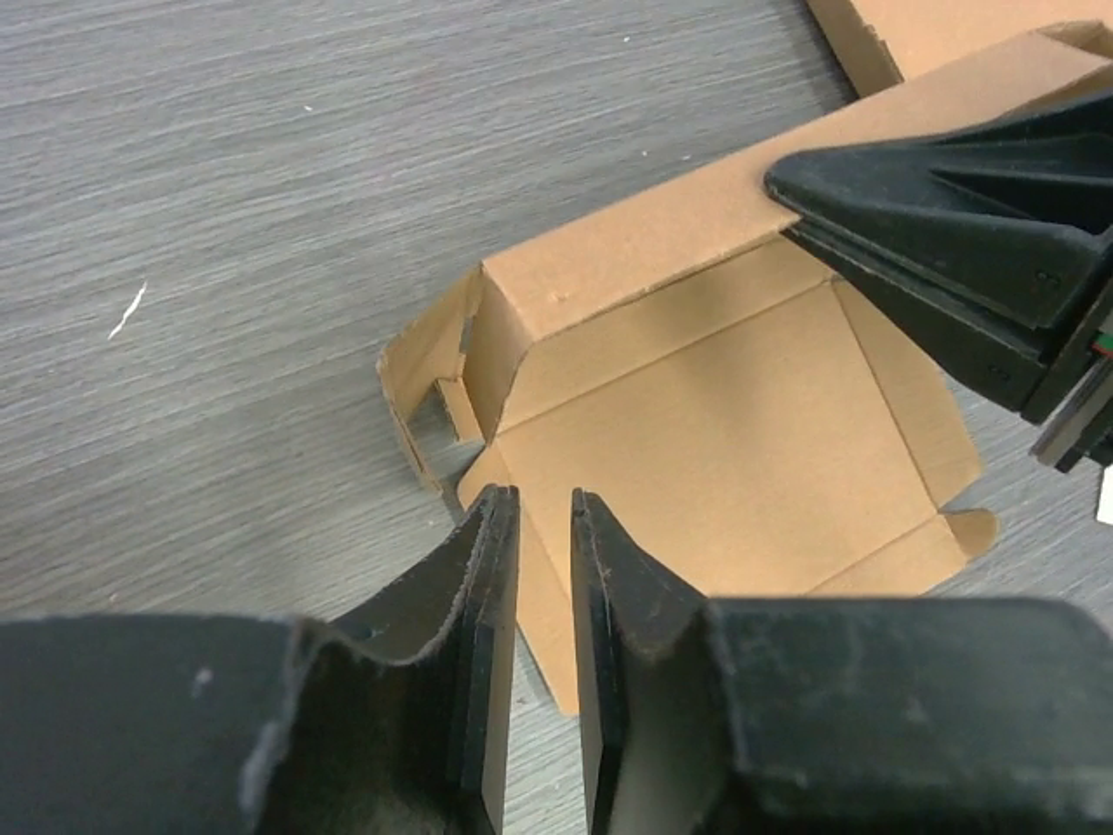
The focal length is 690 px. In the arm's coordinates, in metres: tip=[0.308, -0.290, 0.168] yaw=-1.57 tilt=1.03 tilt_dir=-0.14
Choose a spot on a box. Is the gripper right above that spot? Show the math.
Box: pixel (654, 355)
Going straight down, the gripper lands at: (465, 510)
Error right in the picture ≈ 0.085 m
Error up in the picture ≈ 0.071 m
Picture right, in the arm's axes = (cos(yaw), sin(yaw)) = (cos(-1.57), sin(-1.57)) = (0.001, -1.000)
Picture up, in the arm's axes = (-sin(yaw), cos(yaw)) = (1.000, 0.001)
Move = error right × picture right + error up × picture up = 0.085 × (0.001, -1.000) + 0.071 × (1.000, 0.001) = (0.071, -0.085) m
New position = tip + move = (0.308, -0.290) + (0.071, -0.085) = (0.379, -0.375) m
Length of the move = √(0.071² + (-0.085)²) = 0.111 m
Lined up (within 0.02 m)? 0.111 ≥ 0.02, so no
